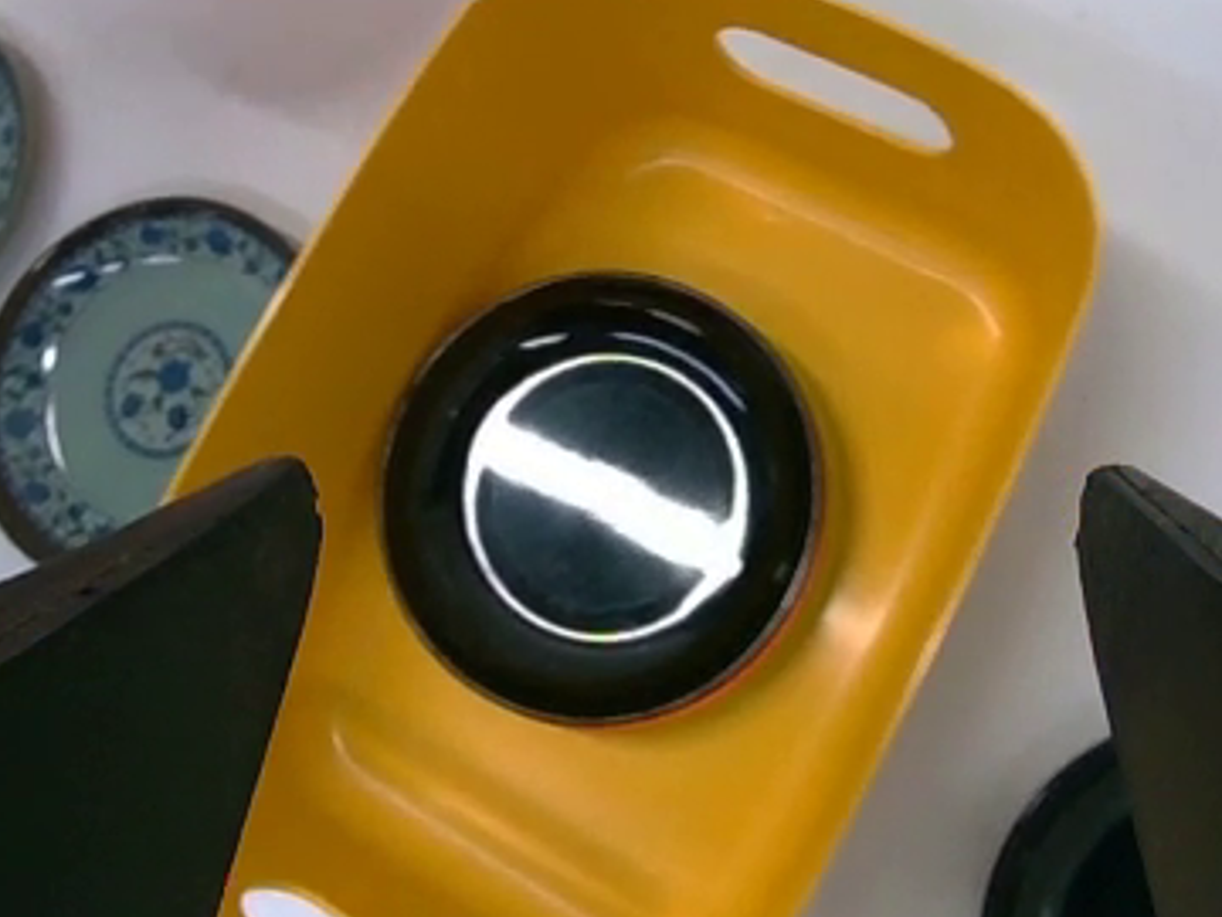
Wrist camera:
Question: If you start at the patterned plate at (x=113, y=348) and move toward the orange plate at (x=595, y=881) in the picture, do you go down or up?
Answer: down

Question: In the camera's frame, what displacement brings the black plate at (x=602, y=456) to where the orange plate at (x=595, y=881) is? Give left/right, up/down and forward/back. [m]
Answer: left by 0.003 metres, down by 0.142 metres, forward by 0.003 metres

Question: Would the robot find the black plate at (x=602, y=456) narrow enough for its fingers, which open to 0.2 metres?
Answer: yes

Question: Which side is the patterned plate at (x=113, y=348) on compared to the black plate at (x=602, y=456) in the image, right or left?
Answer: left

